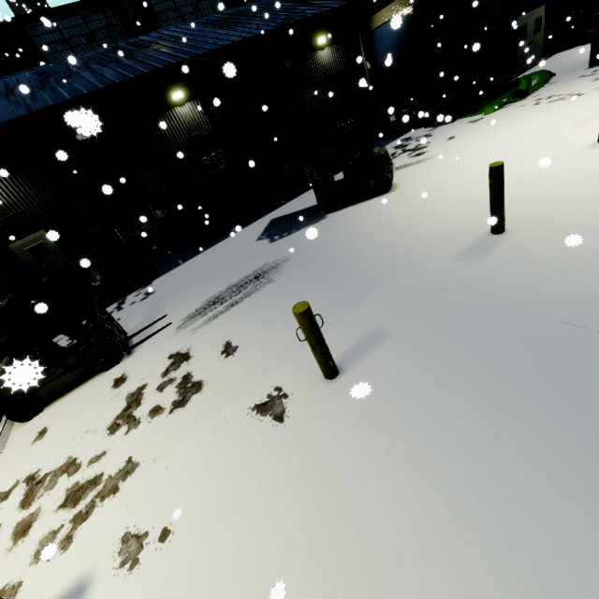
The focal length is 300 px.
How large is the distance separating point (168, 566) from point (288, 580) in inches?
49.0

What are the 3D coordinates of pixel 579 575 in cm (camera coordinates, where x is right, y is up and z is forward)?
(176, -173, 188)

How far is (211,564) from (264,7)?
1972cm

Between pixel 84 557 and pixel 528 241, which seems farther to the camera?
pixel 528 241

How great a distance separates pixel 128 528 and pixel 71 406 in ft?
12.7

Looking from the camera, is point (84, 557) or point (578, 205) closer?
point (84, 557)

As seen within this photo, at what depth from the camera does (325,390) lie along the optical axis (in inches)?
149

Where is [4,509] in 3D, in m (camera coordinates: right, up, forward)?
(-4.35, -3.10, 4.41)

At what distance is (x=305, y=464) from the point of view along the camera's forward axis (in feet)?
10.2

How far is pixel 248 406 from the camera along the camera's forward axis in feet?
13.3

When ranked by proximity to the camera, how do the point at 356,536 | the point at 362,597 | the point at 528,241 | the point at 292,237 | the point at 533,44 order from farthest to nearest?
the point at 533,44 → the point at 292,237 → the point at 528,241 → the point at 356,536 → the point at 362,597

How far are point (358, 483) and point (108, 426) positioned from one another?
176 inches

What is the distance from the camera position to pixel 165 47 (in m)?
11.3

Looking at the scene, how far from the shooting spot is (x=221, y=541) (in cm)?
282

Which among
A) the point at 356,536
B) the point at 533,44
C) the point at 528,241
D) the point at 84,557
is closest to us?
the point at 356,536

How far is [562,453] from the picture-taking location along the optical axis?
94.8 inches

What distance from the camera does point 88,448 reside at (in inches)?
190

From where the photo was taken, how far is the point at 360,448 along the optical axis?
3.04 m

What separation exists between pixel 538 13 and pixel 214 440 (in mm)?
25971

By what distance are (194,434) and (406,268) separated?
428 centimetres

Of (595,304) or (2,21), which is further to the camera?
(2,21)

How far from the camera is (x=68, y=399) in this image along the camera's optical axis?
20.7ft

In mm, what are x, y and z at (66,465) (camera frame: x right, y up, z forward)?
(-3631, -2594, 4676)
